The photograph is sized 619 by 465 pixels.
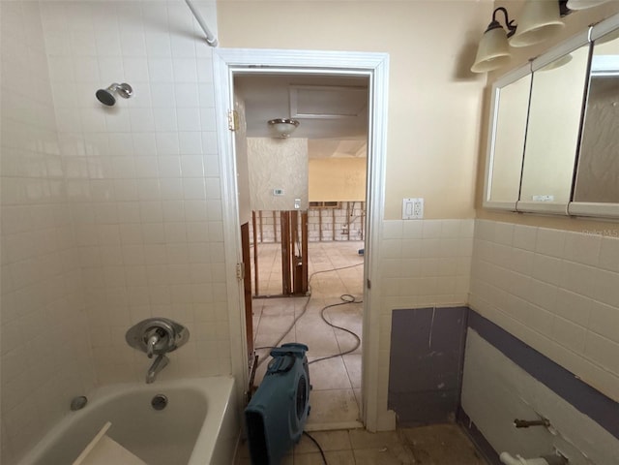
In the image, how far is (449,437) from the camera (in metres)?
1.45

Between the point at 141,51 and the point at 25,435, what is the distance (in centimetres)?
172

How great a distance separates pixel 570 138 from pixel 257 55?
4.47 feet

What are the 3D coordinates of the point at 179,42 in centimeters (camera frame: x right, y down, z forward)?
(-62, -90, 112)

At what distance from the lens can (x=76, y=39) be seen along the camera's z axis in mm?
1082

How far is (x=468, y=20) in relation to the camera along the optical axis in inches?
46.7

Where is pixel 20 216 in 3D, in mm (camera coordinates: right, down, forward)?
(-1161, -64, 955)

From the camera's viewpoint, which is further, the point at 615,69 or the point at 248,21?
the point at 248,21

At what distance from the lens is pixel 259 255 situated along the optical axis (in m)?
6.32

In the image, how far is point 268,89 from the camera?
176 cm

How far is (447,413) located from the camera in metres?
1.53

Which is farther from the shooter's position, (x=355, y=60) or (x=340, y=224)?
(x=340, y=224)

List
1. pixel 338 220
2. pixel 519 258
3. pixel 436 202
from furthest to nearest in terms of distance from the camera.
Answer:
1. pixel 338 220
2. pixel 436 202
3. pixel 519 258

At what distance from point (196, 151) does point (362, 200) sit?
621cm

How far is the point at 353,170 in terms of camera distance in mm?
6355

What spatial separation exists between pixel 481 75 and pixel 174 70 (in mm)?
1546

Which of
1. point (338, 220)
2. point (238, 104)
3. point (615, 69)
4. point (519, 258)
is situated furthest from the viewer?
point (338, 220)

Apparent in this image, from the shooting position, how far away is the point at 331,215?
817cm

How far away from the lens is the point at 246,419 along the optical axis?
3.57 ft

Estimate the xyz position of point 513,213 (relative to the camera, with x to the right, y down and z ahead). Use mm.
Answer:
(973, -90, 1134)

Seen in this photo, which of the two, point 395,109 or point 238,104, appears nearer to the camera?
point 395,109

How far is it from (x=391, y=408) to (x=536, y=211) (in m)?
1.36

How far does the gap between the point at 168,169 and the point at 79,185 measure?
0.43 metres
